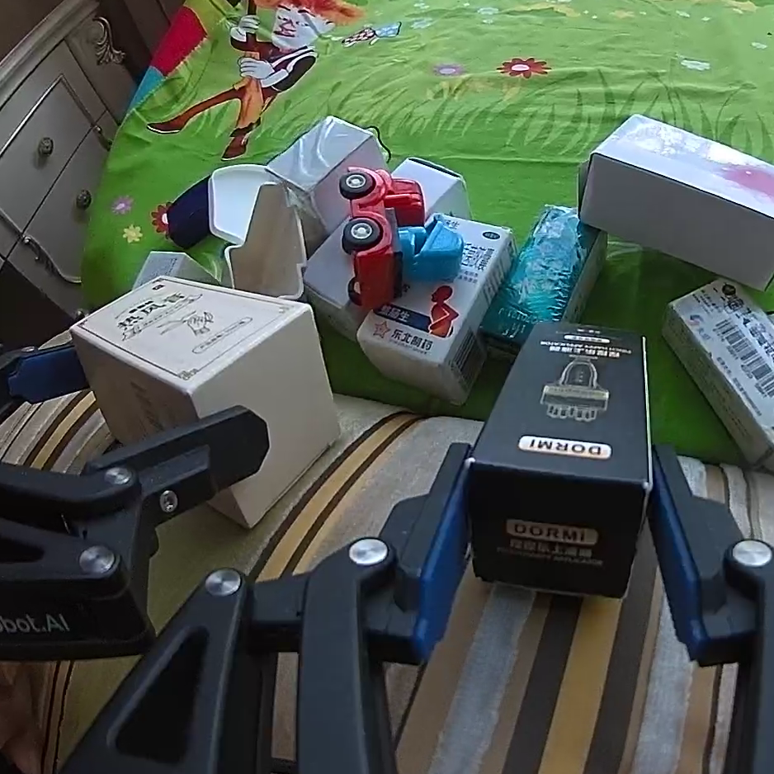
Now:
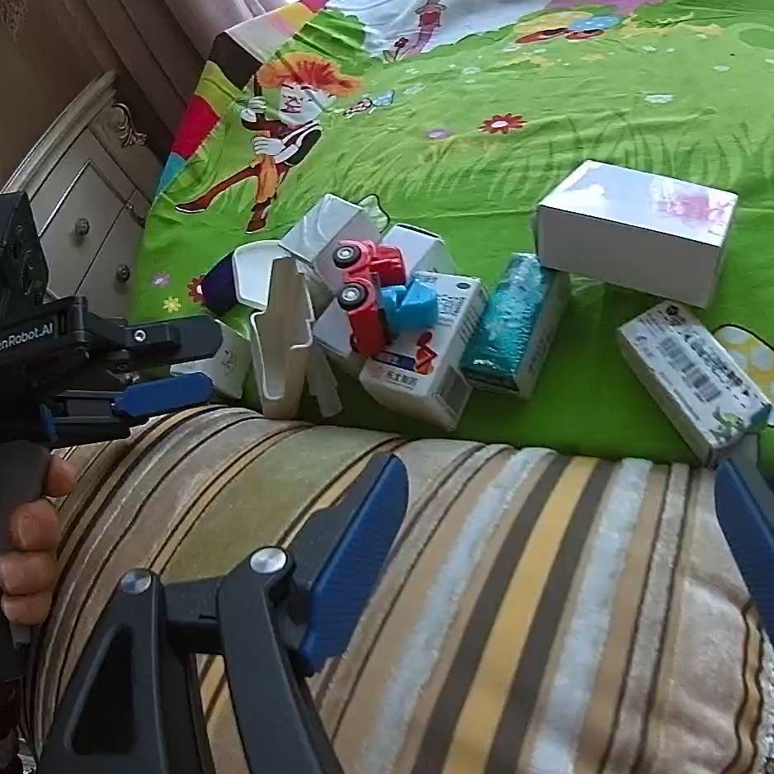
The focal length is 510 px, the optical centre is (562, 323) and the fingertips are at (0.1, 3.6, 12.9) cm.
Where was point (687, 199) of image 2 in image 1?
[753, 171]
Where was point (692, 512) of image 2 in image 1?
[757, 524]
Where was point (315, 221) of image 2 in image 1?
[314, 145]
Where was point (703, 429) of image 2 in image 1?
[765, 426]
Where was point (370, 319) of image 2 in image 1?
[383, 264]
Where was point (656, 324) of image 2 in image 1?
[712, 303]
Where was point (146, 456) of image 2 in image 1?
[90, 416]
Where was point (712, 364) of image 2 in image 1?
[773, 354]
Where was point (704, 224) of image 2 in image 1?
out of view
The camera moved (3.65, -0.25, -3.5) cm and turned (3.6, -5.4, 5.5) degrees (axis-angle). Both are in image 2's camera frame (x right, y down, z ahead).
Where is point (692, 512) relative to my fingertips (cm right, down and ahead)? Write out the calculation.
Match in image 1: (757, 524)
Lens distortion: large, but it has little effect on this depth
Corrected for the turn = (757, 524) rotated by (-3.6, 5.4, -5.5) degrees = (842, 548)
Shift in x = 842 - 692 = 150 px
Pixels from centre = 842 - 562 = 280 px
Depth = (focal length × move right - pixels from centre × move ahead) / shift = (510 × 3.65 - 280 × (-3.5)) / 150 = (1861.5 - (-980)) / 150 = 2841.5 / 150 = 18.9 cm
Right of the camera ≈ 5.2 cm
Down from the camera ≈ 7.6 cm
From the fingertips = (right, down, depth) - fingertips = (5.2, 7.6, 18.9) - (0.1, 3.6, 12.9) = (5.1, 4.0, 6.0) cm
Between the fingers? no
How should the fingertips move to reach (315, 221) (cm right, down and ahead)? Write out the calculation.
Match in image 1: (314, 145)
Lens distortion: large, but it has little effect on this depth
Corrected for the turn = (314, 145) rotated by (-3.6, 5.4, -5.5) degrees = (361, 207)
Shift in x = 361 - 315 = 46 px
Pixels from centre = 361 - 562 = -201 px
Depth = (focal length × move right - pixels from centre × move ahead) / shift = (510 × 3.65 - (-201) × (-3.5)) / 46 = (1861.5 - 703.5) / 46 = 1158 / 46 = 25.2 cm
Right of the camera ≈ -13.6 cm
Down from the camera ≈ -5.6 cm
From the fingertips = (right, down, depth) - fingertips = (-13.6, -5.6, 25.2) - (0.1, 3.6, 12.9) = (-13.7, -9.2, 12.3) cm
Between the fingers? no
